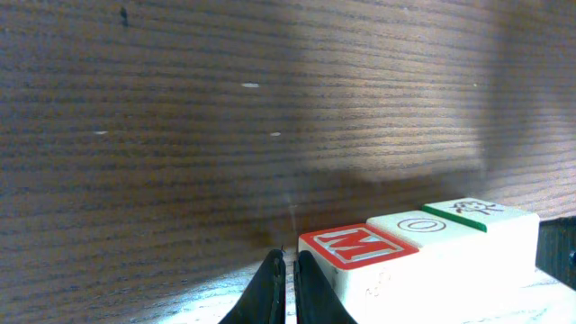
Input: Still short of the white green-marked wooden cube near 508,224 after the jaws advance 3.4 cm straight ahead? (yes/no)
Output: No.
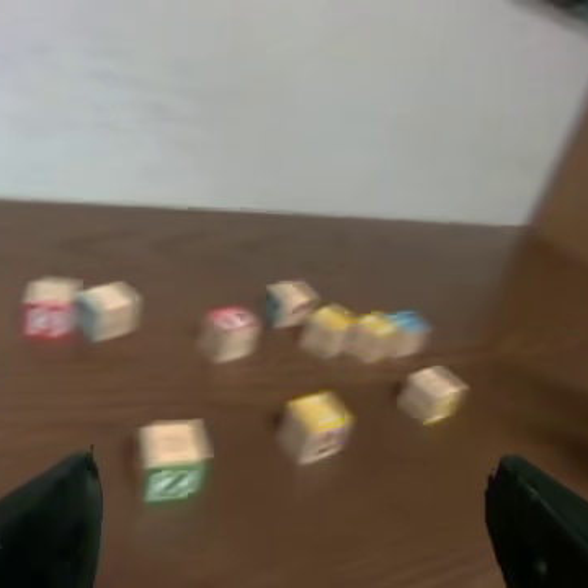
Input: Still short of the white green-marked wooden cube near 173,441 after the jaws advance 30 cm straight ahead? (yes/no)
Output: No.
